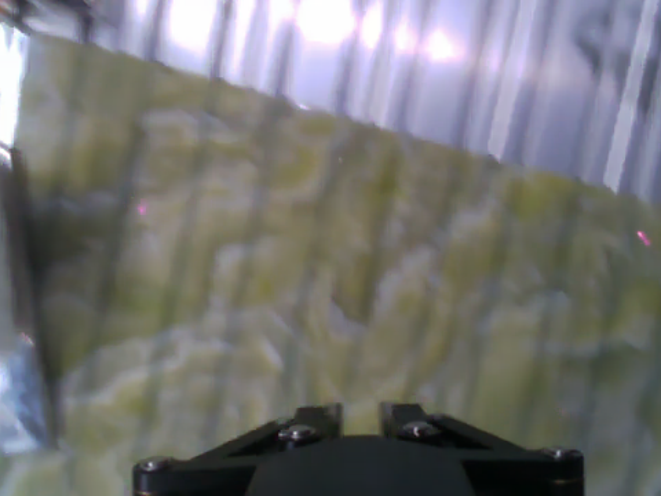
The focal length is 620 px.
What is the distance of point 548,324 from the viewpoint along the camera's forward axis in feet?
1.326

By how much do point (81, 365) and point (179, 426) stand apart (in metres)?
0.071

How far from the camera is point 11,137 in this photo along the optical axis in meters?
0.393

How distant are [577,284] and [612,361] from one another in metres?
0.057

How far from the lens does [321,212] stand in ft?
1.305

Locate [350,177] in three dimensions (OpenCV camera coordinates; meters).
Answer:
(0.013, -0.045, 0.397)

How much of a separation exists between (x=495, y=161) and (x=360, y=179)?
89 millimetres

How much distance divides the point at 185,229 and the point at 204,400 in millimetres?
109

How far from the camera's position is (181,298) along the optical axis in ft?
1.312

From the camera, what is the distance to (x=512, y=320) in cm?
40.4

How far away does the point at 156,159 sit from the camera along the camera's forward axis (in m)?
0.395

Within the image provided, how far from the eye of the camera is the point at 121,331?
0.401 m

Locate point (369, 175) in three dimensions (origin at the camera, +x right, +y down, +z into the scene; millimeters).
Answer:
(25, -46, 397)

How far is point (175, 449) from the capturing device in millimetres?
405

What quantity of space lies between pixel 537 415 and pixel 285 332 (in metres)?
0.176

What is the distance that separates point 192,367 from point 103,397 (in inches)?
2.25

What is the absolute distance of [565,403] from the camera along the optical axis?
40.7cm

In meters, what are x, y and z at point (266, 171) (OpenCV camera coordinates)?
(-0.040, -0.048, 0.396)
